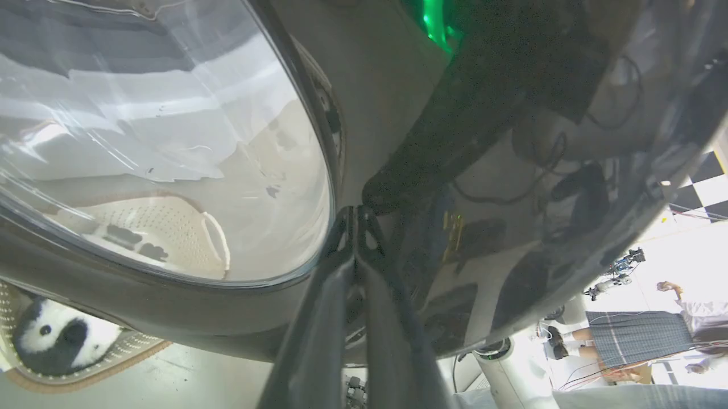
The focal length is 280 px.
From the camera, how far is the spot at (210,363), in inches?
It's roughly 22.2 in from the lens.

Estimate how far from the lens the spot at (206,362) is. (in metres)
That's 0.559 m.

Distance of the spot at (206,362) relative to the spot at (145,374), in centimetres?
It comes to 10.7 cm.

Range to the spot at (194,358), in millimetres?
About 548 mm from the camera.

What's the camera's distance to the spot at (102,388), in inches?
About 17.0 in.

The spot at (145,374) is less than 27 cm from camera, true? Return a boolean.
false

